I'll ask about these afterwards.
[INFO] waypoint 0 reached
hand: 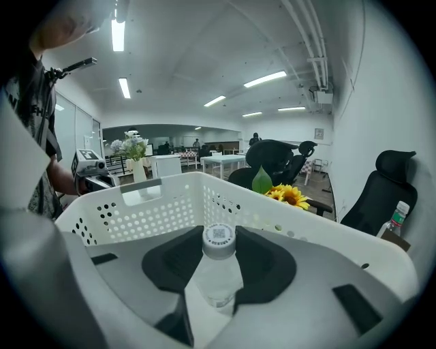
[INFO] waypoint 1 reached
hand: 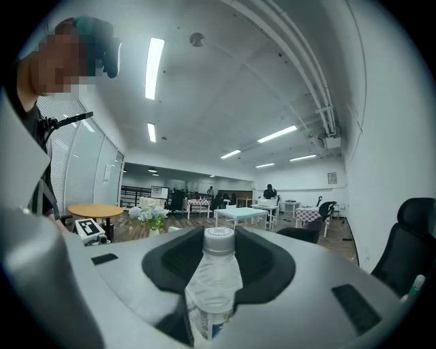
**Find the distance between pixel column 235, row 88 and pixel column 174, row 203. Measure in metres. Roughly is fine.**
Roughly 4.9 meters

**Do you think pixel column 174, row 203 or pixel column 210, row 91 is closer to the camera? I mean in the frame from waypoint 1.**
Pixel column 210, row 91

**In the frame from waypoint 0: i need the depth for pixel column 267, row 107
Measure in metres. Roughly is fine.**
Roughly 4.9 meters

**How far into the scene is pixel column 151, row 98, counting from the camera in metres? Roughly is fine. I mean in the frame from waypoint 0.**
Roughly 3.5 meters

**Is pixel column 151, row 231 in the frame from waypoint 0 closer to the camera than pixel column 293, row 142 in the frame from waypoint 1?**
Yes

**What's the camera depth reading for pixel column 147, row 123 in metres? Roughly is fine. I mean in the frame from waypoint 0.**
Roughly 3.8 meters

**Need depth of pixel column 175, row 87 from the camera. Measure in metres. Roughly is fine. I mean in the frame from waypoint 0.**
Roughly 3.4 meters

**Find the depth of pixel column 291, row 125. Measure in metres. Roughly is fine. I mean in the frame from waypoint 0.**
Roughly 4.5 meters

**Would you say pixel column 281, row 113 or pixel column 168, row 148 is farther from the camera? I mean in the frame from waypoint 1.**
Pixel column 168, row 148

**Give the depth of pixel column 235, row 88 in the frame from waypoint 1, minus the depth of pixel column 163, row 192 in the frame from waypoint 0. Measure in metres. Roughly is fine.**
1.9 meters

